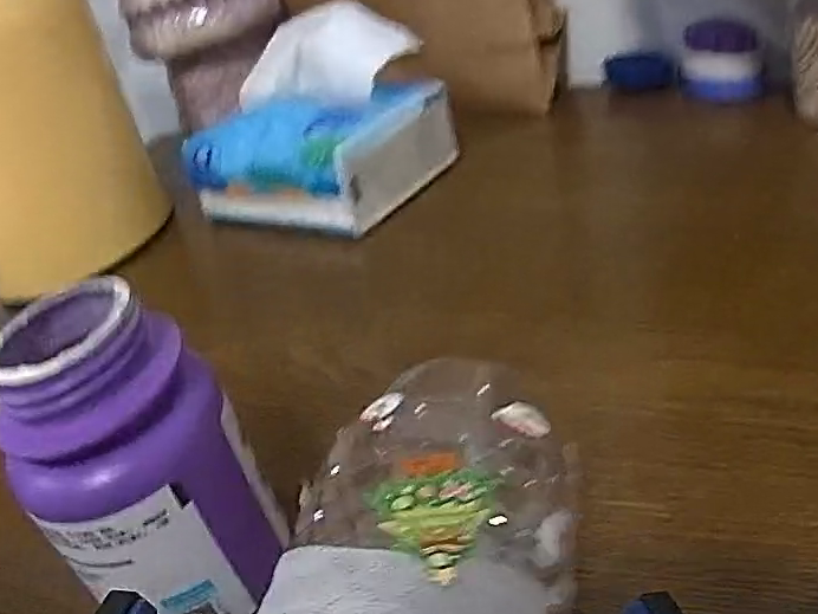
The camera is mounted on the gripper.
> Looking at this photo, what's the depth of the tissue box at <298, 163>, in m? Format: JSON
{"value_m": 0.366}
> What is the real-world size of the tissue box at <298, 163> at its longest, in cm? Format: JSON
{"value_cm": 16.3}
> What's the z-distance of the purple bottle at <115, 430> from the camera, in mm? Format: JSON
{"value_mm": 156}
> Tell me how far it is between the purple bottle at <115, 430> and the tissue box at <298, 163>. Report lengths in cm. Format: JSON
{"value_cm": 24.8}
